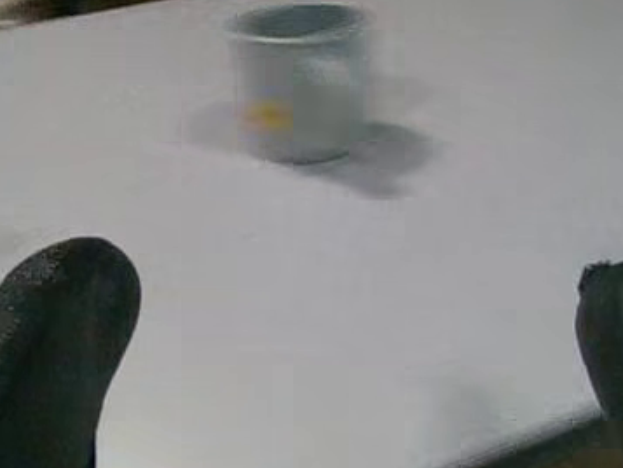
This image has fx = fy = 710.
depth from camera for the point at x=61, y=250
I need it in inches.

~3.5 inches.

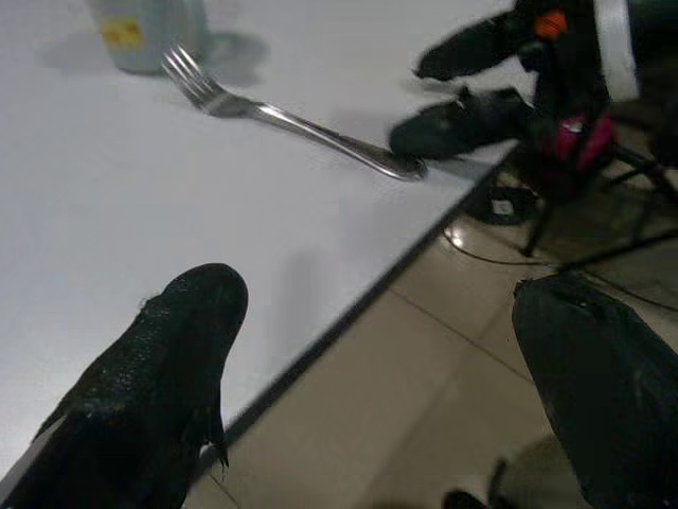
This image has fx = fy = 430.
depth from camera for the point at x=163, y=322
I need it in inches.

~2.7 inches.

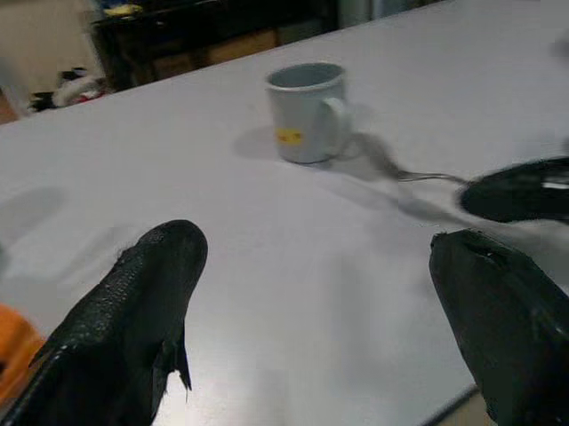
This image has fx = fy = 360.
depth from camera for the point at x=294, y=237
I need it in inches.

~10.8 inches.

